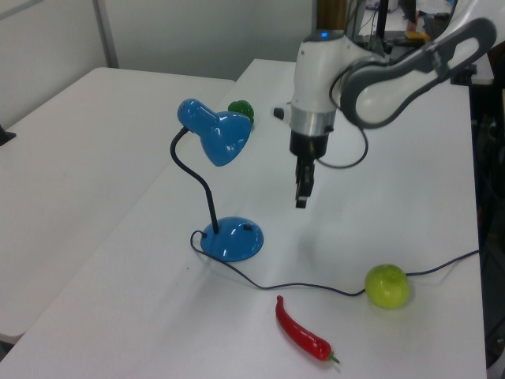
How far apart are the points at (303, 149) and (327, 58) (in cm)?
18.3
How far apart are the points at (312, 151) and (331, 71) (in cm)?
16.2
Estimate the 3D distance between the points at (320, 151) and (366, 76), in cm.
20.3
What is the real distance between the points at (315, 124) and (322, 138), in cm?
4.3
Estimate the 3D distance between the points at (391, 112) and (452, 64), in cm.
11.5
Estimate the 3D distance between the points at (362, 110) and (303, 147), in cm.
17.5
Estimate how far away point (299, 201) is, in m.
1.005
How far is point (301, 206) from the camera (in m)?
1.011
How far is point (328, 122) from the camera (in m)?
0.898
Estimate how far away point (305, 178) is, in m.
0.936
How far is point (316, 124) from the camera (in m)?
0.890
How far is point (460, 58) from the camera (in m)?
0.750
